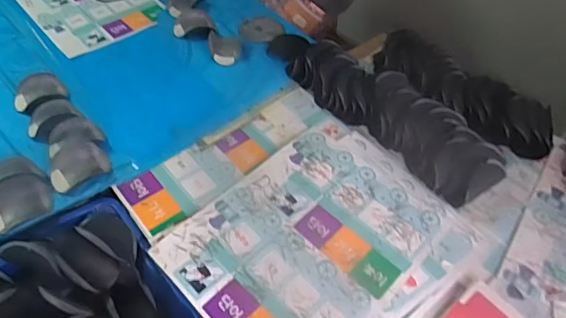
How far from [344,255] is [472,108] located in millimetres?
584

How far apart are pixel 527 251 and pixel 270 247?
57.7 cm

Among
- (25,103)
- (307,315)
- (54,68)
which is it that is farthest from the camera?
(54,68)

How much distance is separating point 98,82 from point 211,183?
497 mm

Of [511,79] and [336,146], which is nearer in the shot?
[336,146]

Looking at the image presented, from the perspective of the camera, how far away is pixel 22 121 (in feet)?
3.765

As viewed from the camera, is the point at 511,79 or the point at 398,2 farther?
the point at 398,2

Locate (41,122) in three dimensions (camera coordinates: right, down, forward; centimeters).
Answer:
(-62.9, -9.3, 113.9)

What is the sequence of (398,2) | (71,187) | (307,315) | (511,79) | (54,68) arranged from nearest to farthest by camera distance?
(307,315) → (71,187) → (54,68) → (511,79) → (398,2)

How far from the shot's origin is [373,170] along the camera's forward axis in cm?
120.6

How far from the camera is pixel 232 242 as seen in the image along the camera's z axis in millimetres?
1008

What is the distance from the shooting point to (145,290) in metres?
1.007

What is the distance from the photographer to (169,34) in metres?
1.465

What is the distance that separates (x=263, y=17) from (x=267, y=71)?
320mm

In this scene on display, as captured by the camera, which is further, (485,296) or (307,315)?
(485,296)

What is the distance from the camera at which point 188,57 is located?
1398mm

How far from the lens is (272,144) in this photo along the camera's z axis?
120.5 centimetres

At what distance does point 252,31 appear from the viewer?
1.530 metres

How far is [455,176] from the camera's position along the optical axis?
3.783ft

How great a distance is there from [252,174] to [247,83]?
348 millimetres

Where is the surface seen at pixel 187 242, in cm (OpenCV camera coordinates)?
(-20.4, 17.5, 98.5)

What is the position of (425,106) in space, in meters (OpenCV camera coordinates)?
(0.347, -0.134, 1.211)

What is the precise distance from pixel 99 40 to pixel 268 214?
83.6 centimetres
